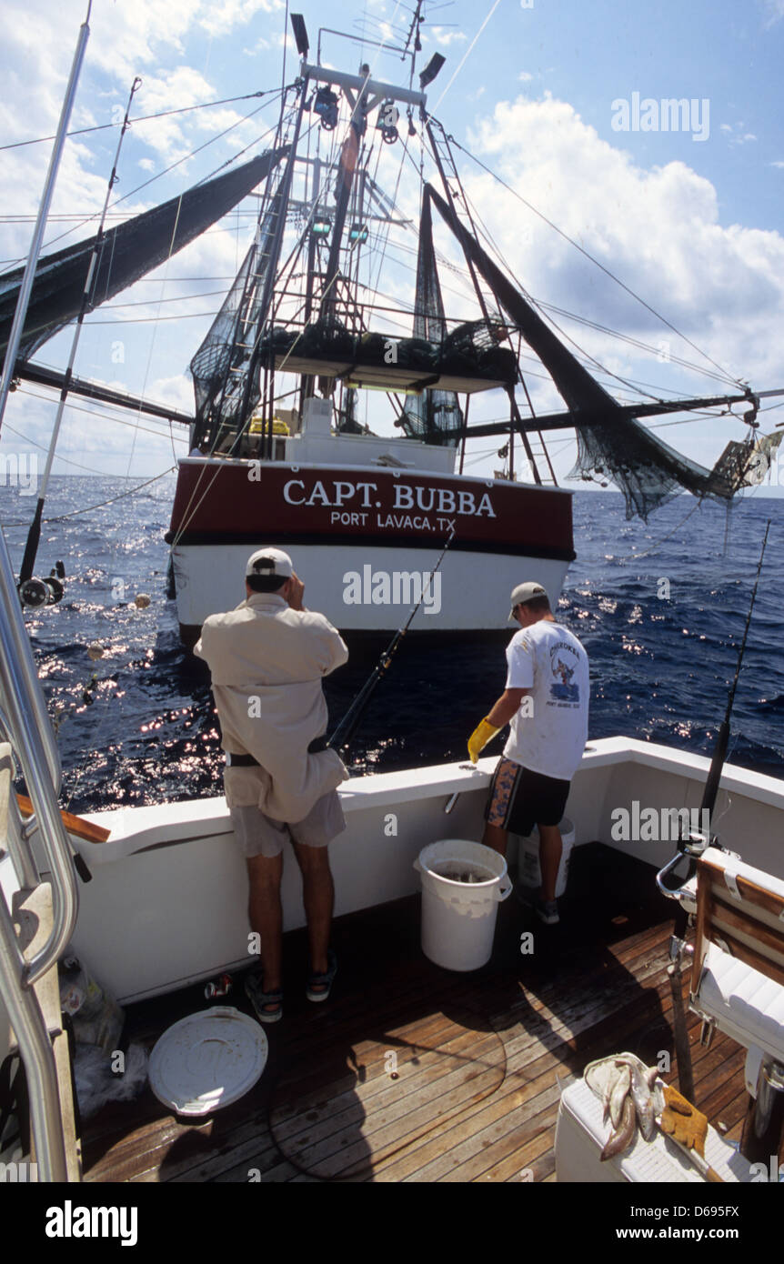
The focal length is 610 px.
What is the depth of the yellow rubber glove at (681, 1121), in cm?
164.2
